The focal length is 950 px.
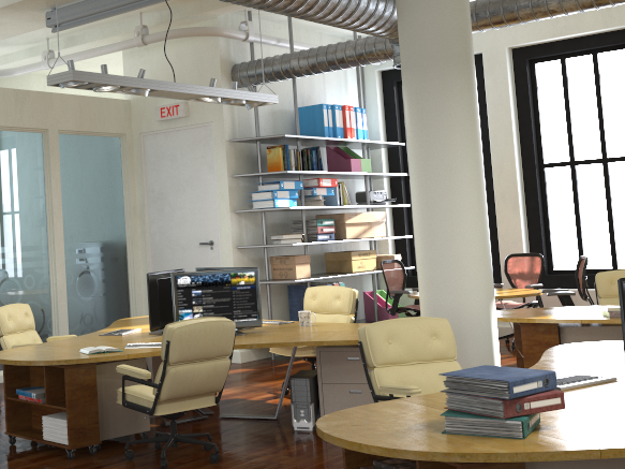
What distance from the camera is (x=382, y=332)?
621 cm

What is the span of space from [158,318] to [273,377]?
9.31 feet

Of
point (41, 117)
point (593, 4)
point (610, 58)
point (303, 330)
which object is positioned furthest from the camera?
point (610, 58)

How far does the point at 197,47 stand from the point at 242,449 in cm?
641

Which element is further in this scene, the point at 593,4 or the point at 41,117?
the point at 41,117

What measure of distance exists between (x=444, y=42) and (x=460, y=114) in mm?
545

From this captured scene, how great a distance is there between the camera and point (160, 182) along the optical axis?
12689 mm

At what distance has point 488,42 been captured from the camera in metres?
14.3

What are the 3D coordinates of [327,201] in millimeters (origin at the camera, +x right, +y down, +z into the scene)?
(184, -453, 13452)

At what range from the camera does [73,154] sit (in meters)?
12.0

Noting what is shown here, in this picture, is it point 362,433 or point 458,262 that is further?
point 458,262

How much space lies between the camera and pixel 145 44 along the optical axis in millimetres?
11713

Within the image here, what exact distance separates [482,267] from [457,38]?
66.8 inches

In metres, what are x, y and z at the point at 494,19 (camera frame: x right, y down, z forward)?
(1.70, -2.09, 9.93)

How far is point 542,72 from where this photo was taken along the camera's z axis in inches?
798

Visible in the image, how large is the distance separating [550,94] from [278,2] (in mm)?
13662

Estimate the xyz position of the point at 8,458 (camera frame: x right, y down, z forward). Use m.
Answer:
(-2.22, 1.70, 6.92)

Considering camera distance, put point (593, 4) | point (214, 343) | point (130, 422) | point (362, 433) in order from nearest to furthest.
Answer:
1. point (362, 433)
2. point (214, 343)
3. point (130, 422)
4. point (593, 4)

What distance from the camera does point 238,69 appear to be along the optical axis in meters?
12.2

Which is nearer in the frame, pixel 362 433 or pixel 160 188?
pixel 362 433

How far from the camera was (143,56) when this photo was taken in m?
12.7

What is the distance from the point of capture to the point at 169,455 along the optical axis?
7087 millimetres

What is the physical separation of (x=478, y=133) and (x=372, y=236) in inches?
243
